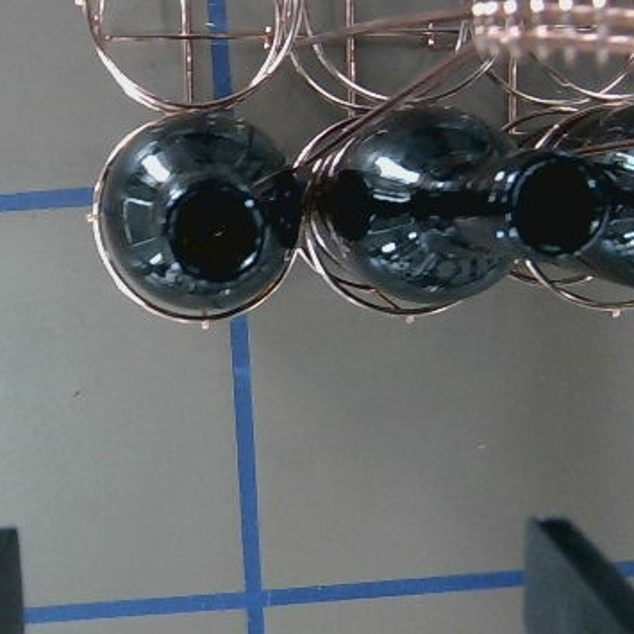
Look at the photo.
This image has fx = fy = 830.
Lining the jaws up with the bottle at x=195, y=216 requires a translation of 1.5 centimetres to the left and 6.0 centimetres up.
The along-axis distance from the fingertips to the bottle at x=195, y=216 works out to 4.3 centimetres.
